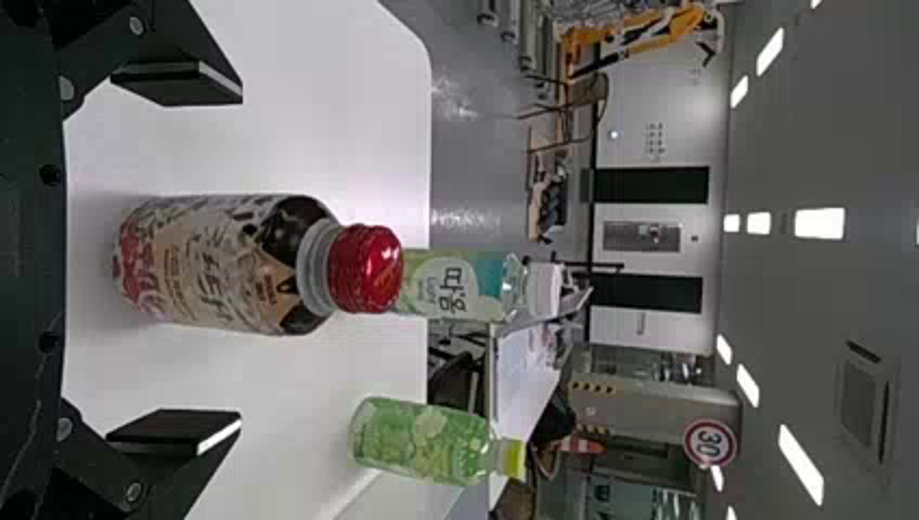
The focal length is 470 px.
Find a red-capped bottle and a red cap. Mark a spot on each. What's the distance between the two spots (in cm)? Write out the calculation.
Red-capped bottle: at (237, 263), depth ~ 18.7 cm
Red cap: at (365, 254), depth ~ 18.6 cm
Offset across the image ~ 5.2 cm
Depth offset = 18.7 - 18.6 = 0.1 cm
Total distance = sqrt(offset across the image**2 + depth offset**2) = sqrt(5.2**2 + 0.1**2) = 5.2 cm
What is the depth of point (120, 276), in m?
0.212
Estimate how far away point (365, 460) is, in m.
0.418
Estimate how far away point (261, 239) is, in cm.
18.7
